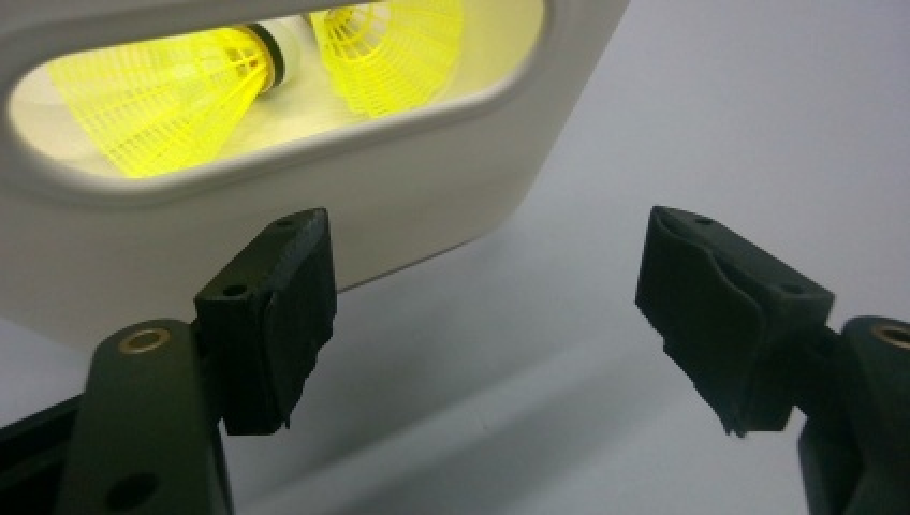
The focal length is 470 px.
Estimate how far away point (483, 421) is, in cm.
15.0
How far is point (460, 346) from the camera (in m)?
0.161
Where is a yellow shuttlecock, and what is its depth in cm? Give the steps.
Pixel: (389, 41)
Endpoints: (326, 67), (459, 45)
Span in pixels = √((459 − 326)² + (67 − 45)²) = 135 px
True span ≈ 5.7 cm
Depth = focal length × true span / span in pixels = 470 × 5.7 / 135 = 19.8 cm
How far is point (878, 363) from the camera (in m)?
0.063
